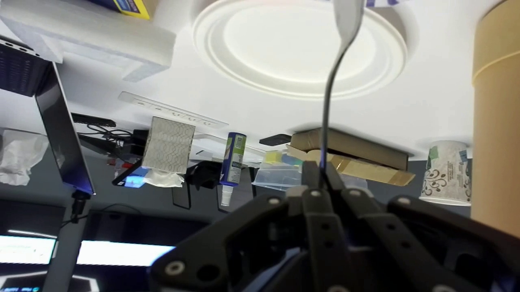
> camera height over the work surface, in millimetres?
177
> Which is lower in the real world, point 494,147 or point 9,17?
point 9,17
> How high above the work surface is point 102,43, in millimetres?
75
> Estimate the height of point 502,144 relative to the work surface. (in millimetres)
111
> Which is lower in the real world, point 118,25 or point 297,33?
point 297,33
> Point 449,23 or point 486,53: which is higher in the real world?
point 486,53
